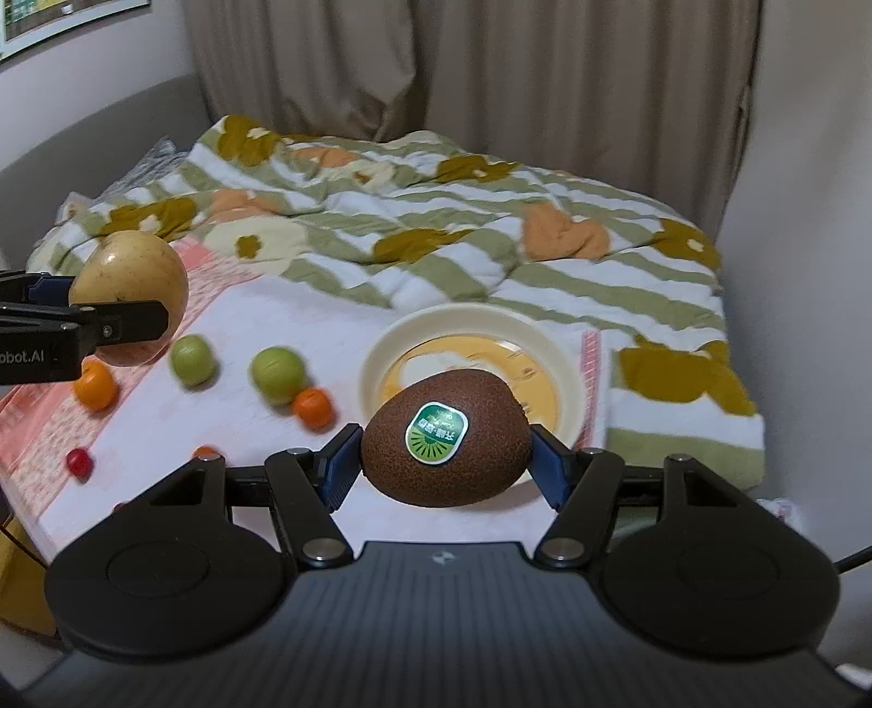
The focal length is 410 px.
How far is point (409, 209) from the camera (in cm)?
99.5
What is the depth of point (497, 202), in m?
1.012
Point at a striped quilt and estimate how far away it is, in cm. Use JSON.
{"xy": [413, 222], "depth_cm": 95.8}
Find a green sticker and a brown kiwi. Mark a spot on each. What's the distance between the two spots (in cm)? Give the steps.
Green sticker: at (434, 436), depth ≈ 11.9 cm
Brown kiwi: at (491, 456), depth ≈ 11.8 cm
Difference across the image ≈ 1.8 cm
Depth difference = 11.9 − 11.8 = 0.1 cm
Straight-line distance = √(difference across the image² + depth difference²) = √(1.8² + 0.1²) = 1.8 cm
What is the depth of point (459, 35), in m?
1.073
